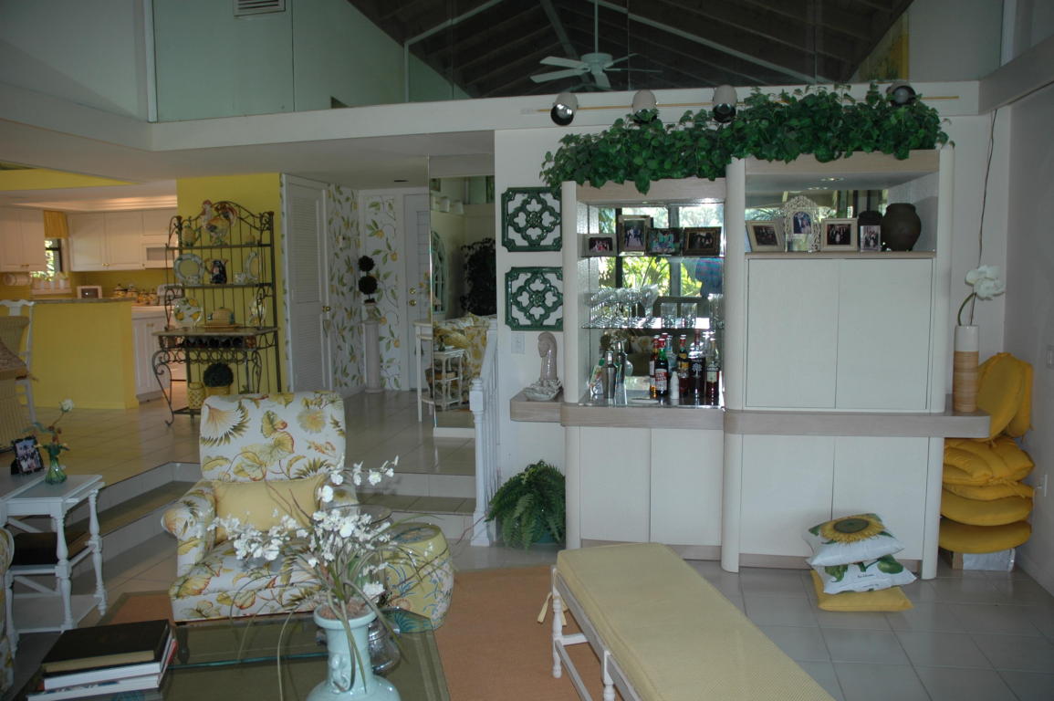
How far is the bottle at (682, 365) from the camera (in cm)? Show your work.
Edge pixels: (683, 335), (683, 404)
True size ≈ 38.4 cm
Size in pixels = 404 − 335 = 69 px
Focal length ≈ 790 px
Distance from the camera = focal length × true size ÷ size in pixels = 790 × 38.4 ÷ 69 = 439.7 cm
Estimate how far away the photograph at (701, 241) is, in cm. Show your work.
Edge pixels: (682, 241), (721, 241)
True size ≈ 22.1 cm
Size in pixels = 721 − 682 = 39 px
Distance from the camera = focal length × true size ÷ size in pixels = 790 × 22.1 ÷ 39 = 447.7 cm
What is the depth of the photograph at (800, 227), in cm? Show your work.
Edge pixels: (799, 195), (803, 252)
True size ≈ 28.7 cm
Size in pixels = √((803 − 799)² + (252 − 195)²) = 57 px
Distance from the camera = focal length × true size ÷ size in pixels = 790 × 28.7 ÷ 57 = 397.8 cm
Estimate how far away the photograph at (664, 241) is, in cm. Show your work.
Edge pixels: (647, 242), (681, 242)
True size ≈ 18.5 cm
Size in pixels = 681 − 647 = 34 px
Distance from the camera = focal length × true size ÷ size in pixels = 790 × 18.5 ÷ 34 = 429.9 cm
